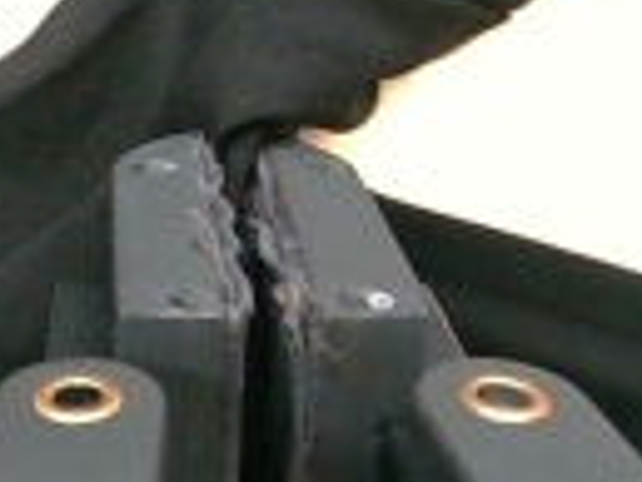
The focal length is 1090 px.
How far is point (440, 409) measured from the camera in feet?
0.23

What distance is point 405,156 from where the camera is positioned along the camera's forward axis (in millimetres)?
276

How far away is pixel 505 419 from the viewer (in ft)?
0.23

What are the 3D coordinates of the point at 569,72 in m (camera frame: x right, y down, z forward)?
(0.062, -0.044, 0.290)

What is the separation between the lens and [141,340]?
7.6cm

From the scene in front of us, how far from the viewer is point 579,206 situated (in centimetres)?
26.6

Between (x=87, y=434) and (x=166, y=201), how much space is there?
30 mm

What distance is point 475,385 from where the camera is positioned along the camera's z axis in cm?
7.5

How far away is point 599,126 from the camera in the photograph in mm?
279

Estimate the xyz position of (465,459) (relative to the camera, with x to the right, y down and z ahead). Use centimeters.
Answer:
(0.8, 1.3, 6.7)

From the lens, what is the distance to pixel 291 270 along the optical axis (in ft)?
0.28

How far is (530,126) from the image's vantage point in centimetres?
28.0

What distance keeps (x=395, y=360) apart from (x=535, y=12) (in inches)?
9.44

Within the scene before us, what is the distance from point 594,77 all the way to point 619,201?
0.128 feet

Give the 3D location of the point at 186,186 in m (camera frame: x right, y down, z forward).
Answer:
(-0.012, -0.005, 0.095)
